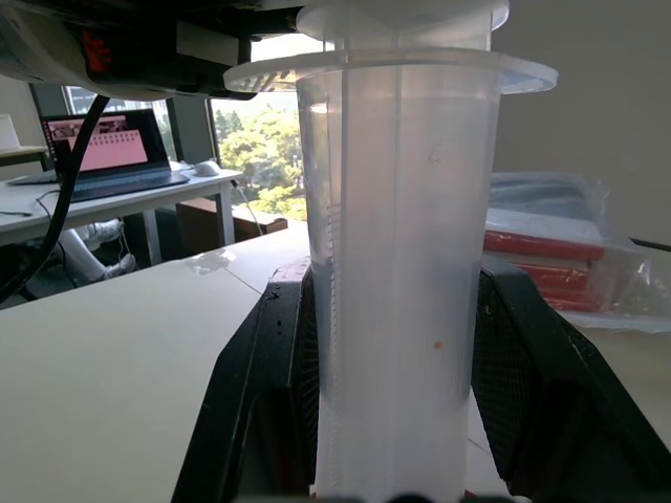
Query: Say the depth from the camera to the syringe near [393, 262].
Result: 2.9 inches
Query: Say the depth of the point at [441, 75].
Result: 2.6 inches
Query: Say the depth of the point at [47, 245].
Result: 7.2 inches
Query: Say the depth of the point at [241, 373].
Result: 2.5 inches
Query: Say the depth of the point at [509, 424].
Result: 2.7 inches
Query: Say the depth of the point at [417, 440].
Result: 3.4 inches
